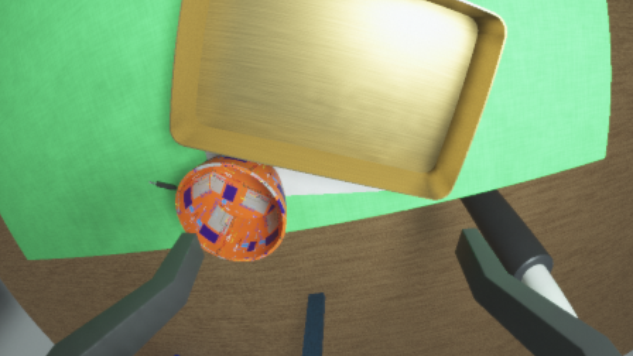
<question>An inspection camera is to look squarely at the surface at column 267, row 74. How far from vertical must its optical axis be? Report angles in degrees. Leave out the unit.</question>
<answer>0</answer>
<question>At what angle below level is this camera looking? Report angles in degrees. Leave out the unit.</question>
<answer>63</answer>
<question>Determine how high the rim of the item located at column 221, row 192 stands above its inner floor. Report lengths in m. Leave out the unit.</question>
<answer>0.07</answer>
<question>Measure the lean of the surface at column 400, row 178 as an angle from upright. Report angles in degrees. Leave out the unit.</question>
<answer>0</answer>
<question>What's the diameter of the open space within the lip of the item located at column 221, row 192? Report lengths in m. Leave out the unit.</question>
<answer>0.13</answer>
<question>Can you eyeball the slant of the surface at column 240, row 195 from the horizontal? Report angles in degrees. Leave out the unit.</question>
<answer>0</answer>
